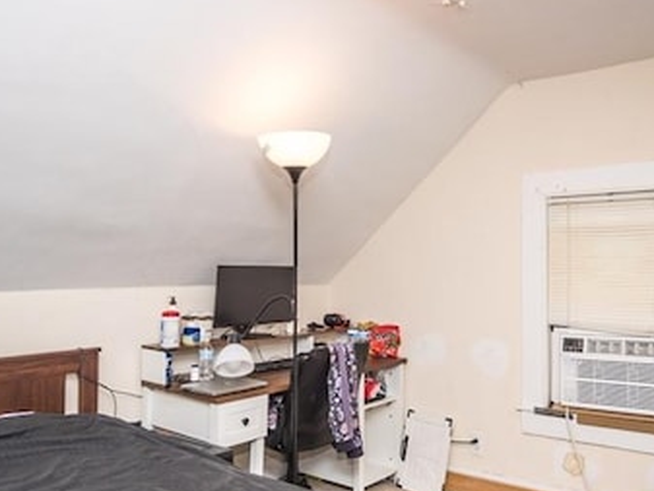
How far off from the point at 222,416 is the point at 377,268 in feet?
5.51

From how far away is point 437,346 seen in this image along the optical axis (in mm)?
3791

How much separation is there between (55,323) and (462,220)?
2.33 m

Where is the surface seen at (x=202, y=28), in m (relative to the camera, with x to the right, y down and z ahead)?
(-0.43, -0.76, 2.14)

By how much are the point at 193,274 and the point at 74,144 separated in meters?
1.22

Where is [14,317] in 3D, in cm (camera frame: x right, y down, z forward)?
(-138, 32, 273)

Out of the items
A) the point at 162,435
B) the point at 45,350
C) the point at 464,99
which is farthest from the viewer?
the point at 464,99

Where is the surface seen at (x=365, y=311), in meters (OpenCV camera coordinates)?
(0.27, 0.45, 4.13)

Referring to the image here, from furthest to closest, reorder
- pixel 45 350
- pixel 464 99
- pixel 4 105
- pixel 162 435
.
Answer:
pixel 464 99, pixel 45 350, pixel 162 435, pixel 4 105

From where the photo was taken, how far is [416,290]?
3.89 metres

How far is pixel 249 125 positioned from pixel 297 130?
227mm

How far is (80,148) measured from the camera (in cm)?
230

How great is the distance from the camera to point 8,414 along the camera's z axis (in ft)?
8.52

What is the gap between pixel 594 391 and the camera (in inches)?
128

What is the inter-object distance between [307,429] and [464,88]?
6.63ft

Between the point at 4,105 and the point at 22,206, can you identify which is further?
the point at 22,206

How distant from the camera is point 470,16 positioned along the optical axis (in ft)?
8.49

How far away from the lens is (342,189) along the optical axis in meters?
3.47

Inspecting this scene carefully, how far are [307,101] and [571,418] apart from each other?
2.22m

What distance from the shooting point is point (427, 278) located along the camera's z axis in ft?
12.6

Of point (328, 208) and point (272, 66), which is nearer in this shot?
point (272, 66)

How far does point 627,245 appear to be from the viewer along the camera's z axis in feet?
10.4
